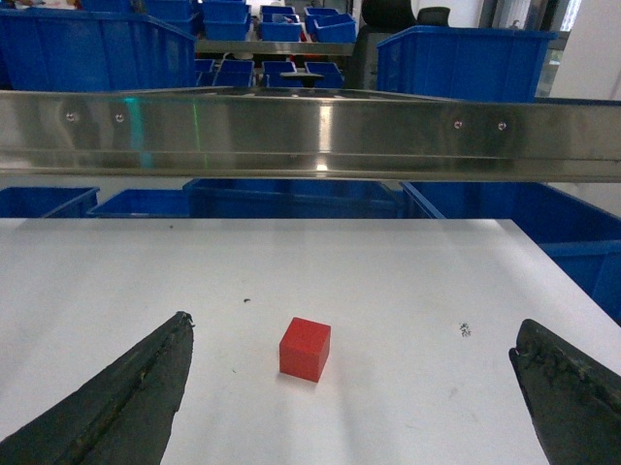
Right or left: which way to slide the gripper toward the magnetic block at (305,344)?
Answer: left
Along the gripper's forward direction, how far do the fingertips have left to the magnetic block at (305,344) (cm)? Leave out the unit.
Answer: 15.5
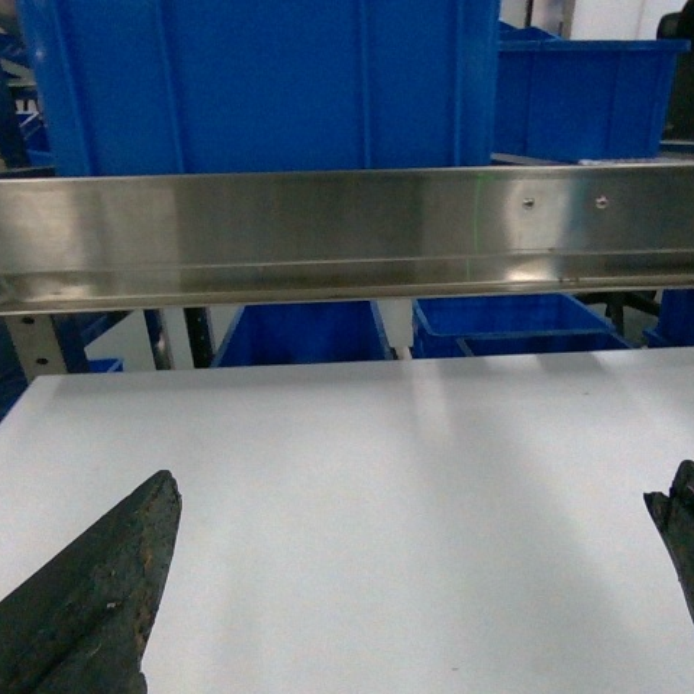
Right or left: which way to slide the gripper toward the large blue crate at (182,86)?
Answer: left
Along the gripper's forward direction, how far do the fingertips have left to the large blue crate at (182,86) (cm)? Leave out the unit.
Answer: 36.6
